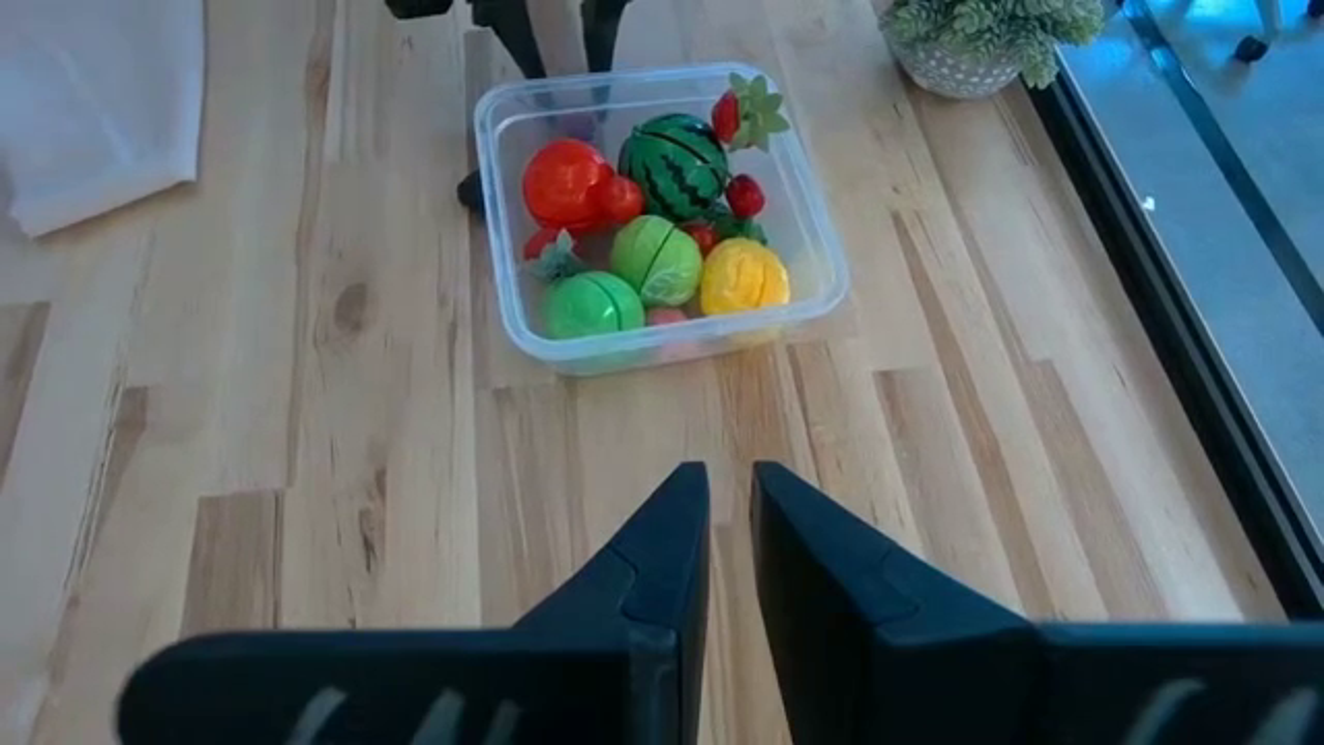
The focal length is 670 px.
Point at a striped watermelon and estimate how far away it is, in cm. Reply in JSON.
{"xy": [673, 156], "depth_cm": 38.1}
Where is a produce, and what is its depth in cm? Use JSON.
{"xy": [654, 251], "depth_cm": 37.2}
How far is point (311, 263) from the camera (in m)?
0.407
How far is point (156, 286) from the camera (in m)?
0.392
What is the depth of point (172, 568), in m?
0.324
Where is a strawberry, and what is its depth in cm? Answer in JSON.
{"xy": [741, 187], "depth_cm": 40.2}
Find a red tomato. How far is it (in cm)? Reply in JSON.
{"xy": [567, 168], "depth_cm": 40.3}
